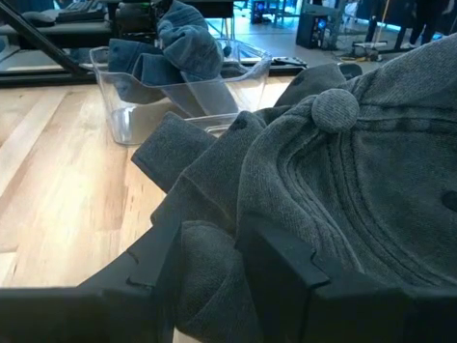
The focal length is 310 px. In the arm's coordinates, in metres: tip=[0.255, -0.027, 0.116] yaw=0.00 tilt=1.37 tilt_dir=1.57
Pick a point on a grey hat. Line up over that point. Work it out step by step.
Grey hat: at (359, 163)
Spot straight below the gripper: (215, 231)
Error right in the picture: about 0.057 m
Error up in the picture: about 0.021 m
Picture right, in the arm's axes = (cos(yaw), sin(yaw)) = (cos(0.00), sin(0.00)) = (1.000, 0.000)
Picture up, in the arm's axes = (-sin(yaw), cos(yaw)) = (0.000, 1.000)
Move = error right * picture right + error up * picture up = 0.057 * (1.000, 0.000) + 0.021 * (0.000, 1.000) = (0.057, 0.021) m
Goal = tip + move = (0.255, -0.027) + (0.057, 0.021) = (0.312, -0.006) m
Length of the move = sqrt(0.057^2 + 0.021^2) = 0.061 m
Lined up before the move (within 0.02 m)? 0.061 >= 0.02, so no
